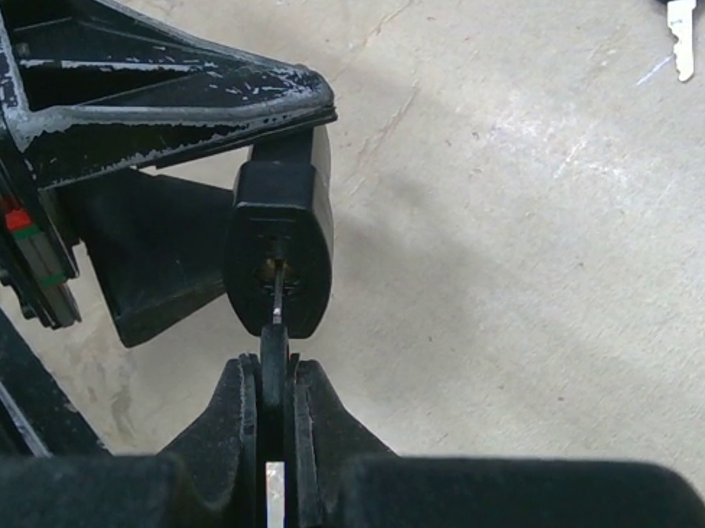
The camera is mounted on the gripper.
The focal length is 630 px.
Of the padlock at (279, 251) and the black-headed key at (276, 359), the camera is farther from the padlock.
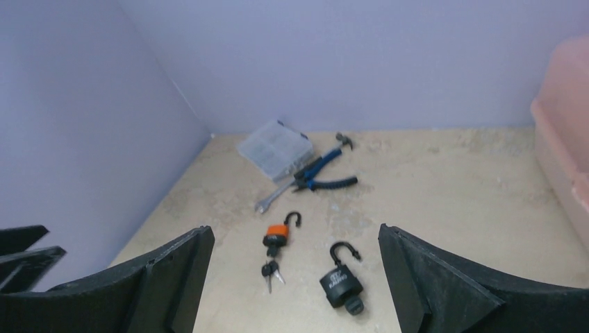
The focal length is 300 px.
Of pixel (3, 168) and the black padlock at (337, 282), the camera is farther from pixel (3, 168).
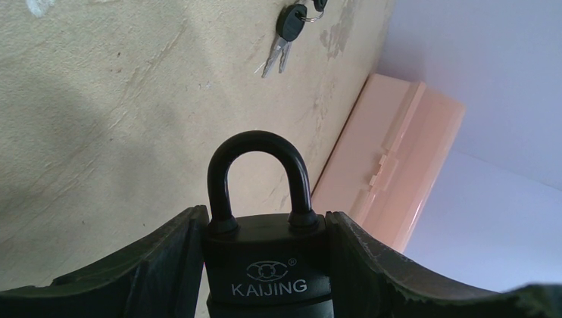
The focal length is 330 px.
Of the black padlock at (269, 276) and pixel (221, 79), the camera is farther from pixel (221, 79).
